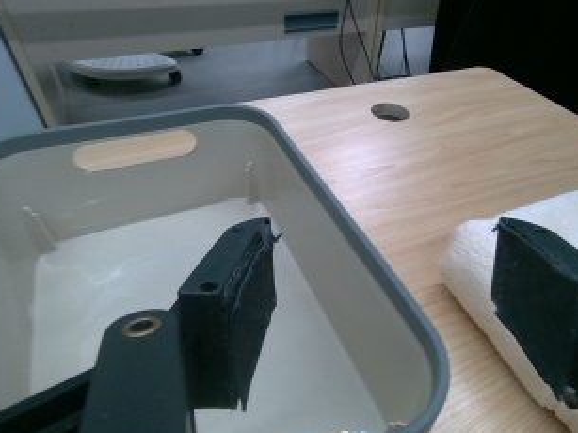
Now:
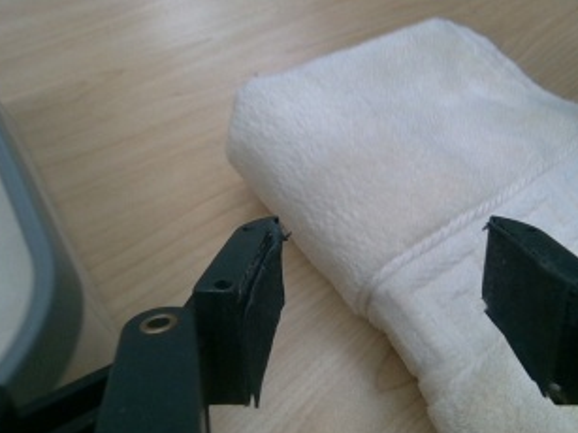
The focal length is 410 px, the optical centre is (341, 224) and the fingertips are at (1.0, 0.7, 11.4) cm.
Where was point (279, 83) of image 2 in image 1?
[489, 227]
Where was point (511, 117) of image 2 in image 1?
out of view
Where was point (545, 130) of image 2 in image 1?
out of view
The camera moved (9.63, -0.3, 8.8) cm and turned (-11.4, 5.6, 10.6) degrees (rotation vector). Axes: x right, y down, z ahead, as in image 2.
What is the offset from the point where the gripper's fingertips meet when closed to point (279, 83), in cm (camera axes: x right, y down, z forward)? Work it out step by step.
In image 1: (489, 227)
Lens distortion: small
Corrected for the turn = (489, 227) rotated by (11.4, -5.6, -10.6) degrees = (439, 122)
Disparity in x = 439 - 279 = 160 px
Pixels from centre = 439 - 341 = 98 px
Depth = (focal length × move right - pixels from centre × move ahead) / disparity = (410 × 9.63 - 98 × 8.8) / 160 = (3948.3 - 862.4) / 160 = 3085.9 / 160 = 19.3 cm
Right of the camera = (x - centre x) × depth / focal length = (279 - 341) × 19.3 / 410 = -2.9 cm
Down from the camera = (y - centre y) × depth / focal length = (83 - 224) × 19.3 / 410 = -6.6 cm
From the fingertips = (right, down, depth) - fingertips = (-2.9, -6.6, 19.3) - (1.0, 0.7, 11.4) = (-3.9, -7.3, 7.9) cm
Would closing now pinch that exact spot? no
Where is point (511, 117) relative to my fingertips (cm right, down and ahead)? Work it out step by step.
In image 1: out of view, so can't triangulate
Depth ≈ 20.3 cm
Right of the camera = (x - centre x) × depth / focal length = (511 - 341) × 20.3 / 410 = 8.4 cm
Down from the camera = (y - centre y) × depth / focal length = (117 - 224) × 20.3 / 410 = -5.3 cm
From the fingertips = (right, down, depth) - fingertips = (8.4, -5.3, 20.3) - (1.0, 0.7, 11.4) = (7.4, -6.0, 8.9) cm
Would closing now pinch that exact spot? no
